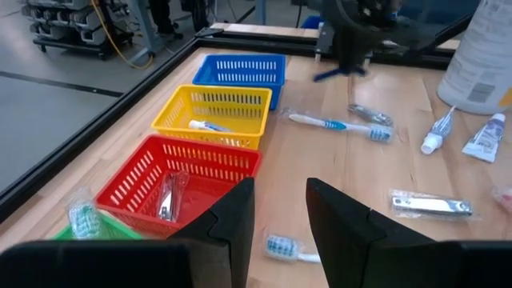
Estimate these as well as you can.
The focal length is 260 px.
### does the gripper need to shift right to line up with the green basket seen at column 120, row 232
No.

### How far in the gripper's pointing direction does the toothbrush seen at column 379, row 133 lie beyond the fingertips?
10.8 inches.

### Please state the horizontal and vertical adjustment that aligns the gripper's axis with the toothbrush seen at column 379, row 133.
Right: 6.7 inches, down: 2.3 inches.

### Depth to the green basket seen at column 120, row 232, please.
9.3 inches.

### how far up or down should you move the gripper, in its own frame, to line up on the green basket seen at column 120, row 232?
Down: 3.9 inches.

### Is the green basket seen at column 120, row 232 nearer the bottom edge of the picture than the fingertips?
Yes.

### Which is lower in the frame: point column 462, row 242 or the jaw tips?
Point column 462, row 242.

